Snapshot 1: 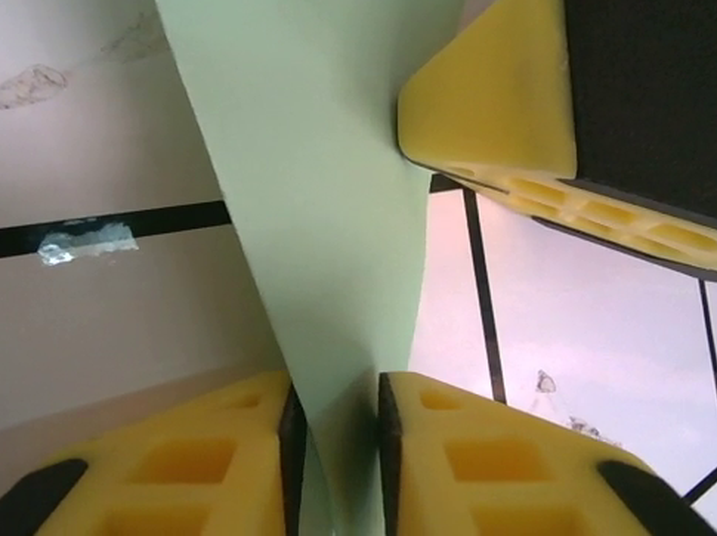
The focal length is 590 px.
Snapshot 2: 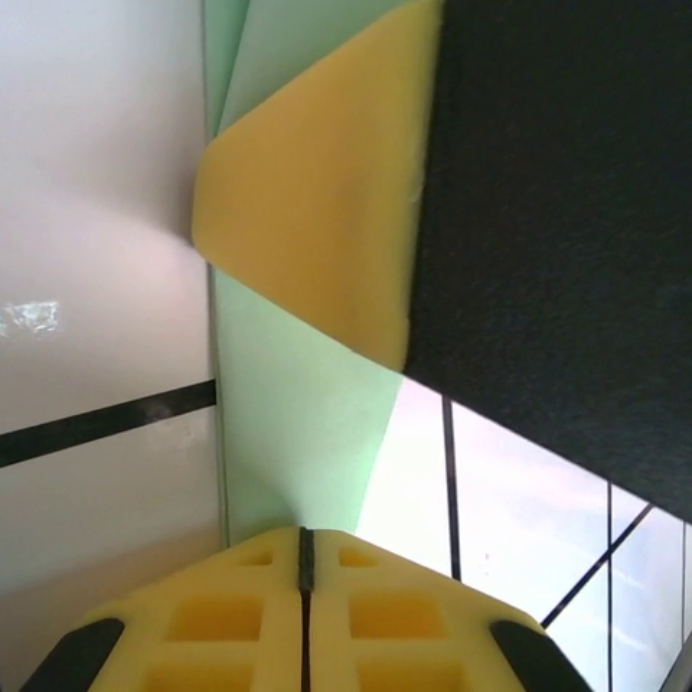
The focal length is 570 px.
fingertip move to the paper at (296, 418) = left by 0 centimeters, up by 2 centimeters, forward by 1 centimeter
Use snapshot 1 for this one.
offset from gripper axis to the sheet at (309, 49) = left by 1 centimeter, up by 5 centimeters
